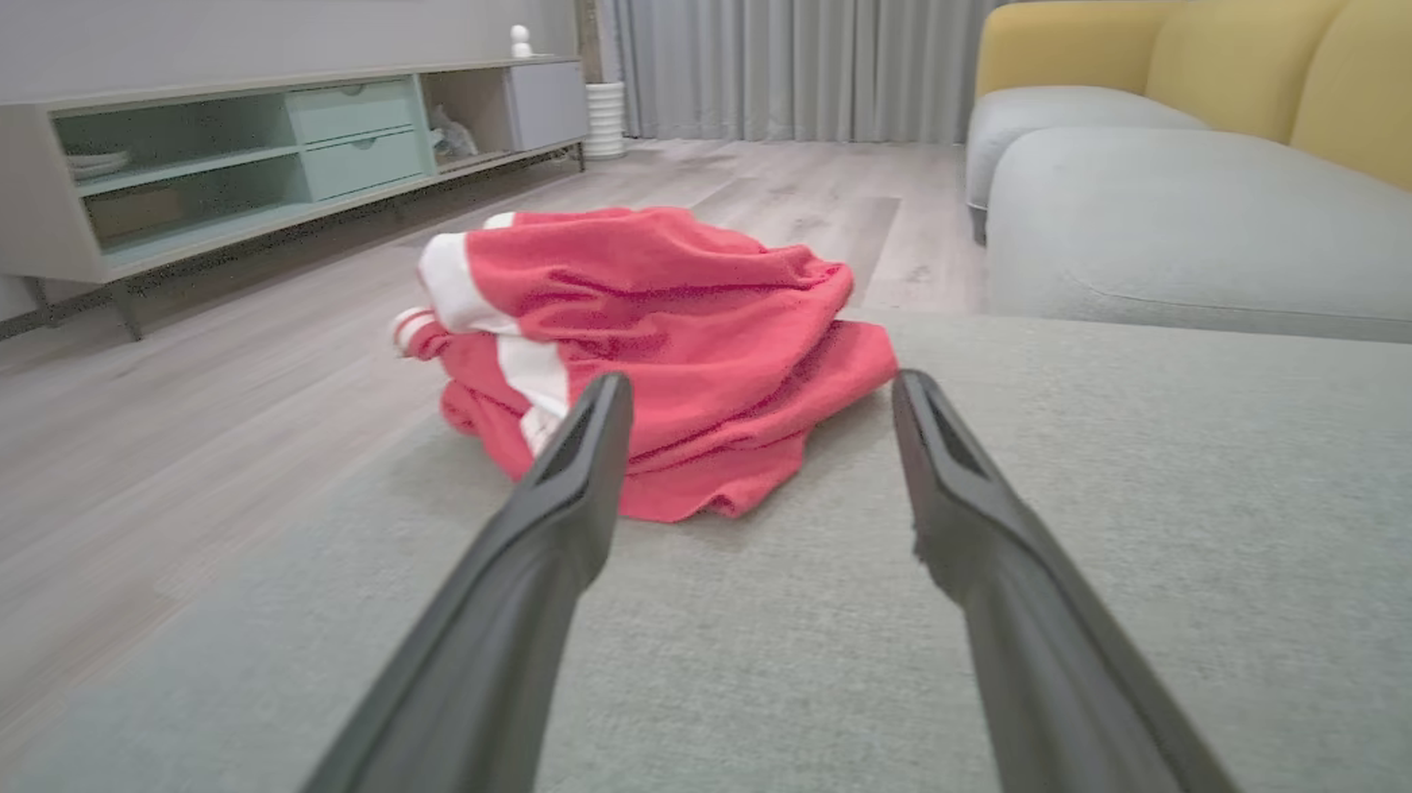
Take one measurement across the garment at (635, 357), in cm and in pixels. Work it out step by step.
Actual size ≈ 19.6 cm
Edge pixels: (429, 296), (832, 415)
Size in the image = √((832 − 429)² + (415 − 296)²) = 420 px
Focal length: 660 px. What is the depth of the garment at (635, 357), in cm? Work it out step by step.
Depth = focal length × actual size ÷ size in the image = 660 × 19.6 ÷ 420 = 30.8 cm
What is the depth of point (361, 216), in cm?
232.2
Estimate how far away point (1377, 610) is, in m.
0.21
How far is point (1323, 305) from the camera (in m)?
0.57
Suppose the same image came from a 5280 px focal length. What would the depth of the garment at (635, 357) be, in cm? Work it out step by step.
Depth = focal length × actual size ÷ size in the image = 5280 × 19.6 ÷ 420 = 246.4 cm
